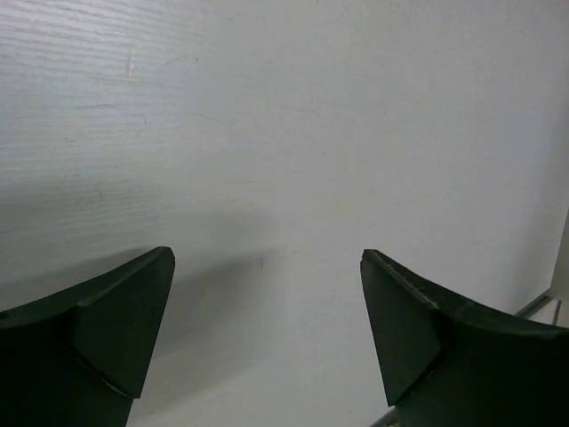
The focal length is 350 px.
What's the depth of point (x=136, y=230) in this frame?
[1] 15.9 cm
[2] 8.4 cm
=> [1]
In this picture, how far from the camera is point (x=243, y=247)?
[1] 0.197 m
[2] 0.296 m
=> [1]
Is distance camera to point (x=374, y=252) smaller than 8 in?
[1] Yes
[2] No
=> [1]
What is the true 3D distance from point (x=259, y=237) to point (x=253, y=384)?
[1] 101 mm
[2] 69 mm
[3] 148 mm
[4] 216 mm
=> [1]
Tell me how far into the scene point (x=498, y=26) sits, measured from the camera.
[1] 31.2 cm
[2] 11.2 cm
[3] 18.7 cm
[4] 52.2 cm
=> [1]
